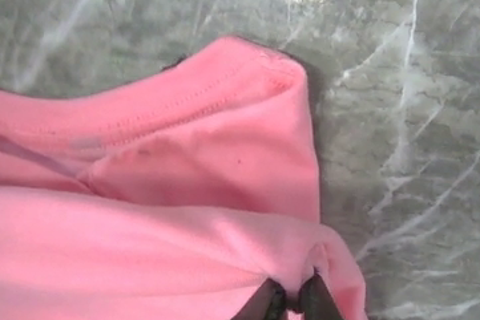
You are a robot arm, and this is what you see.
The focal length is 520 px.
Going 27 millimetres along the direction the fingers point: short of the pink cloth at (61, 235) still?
yep
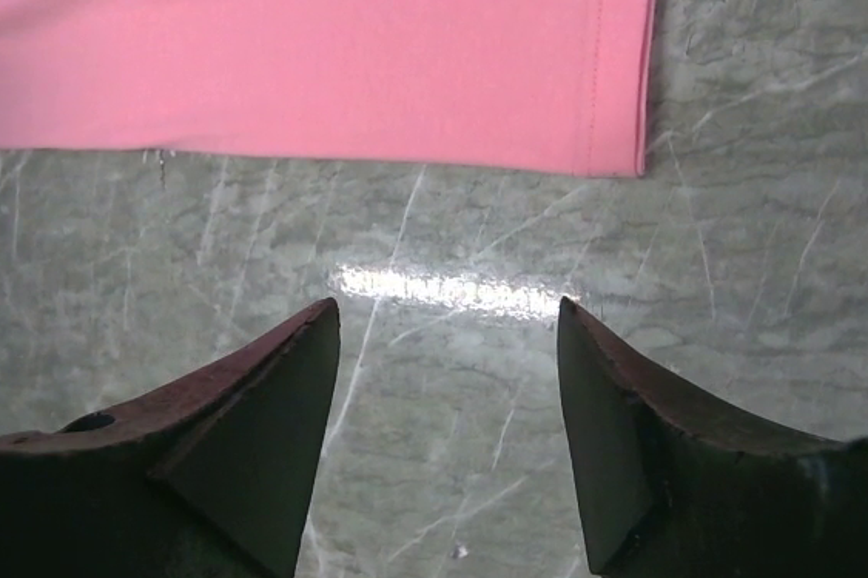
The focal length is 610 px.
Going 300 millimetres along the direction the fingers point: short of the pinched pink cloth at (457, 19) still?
nope
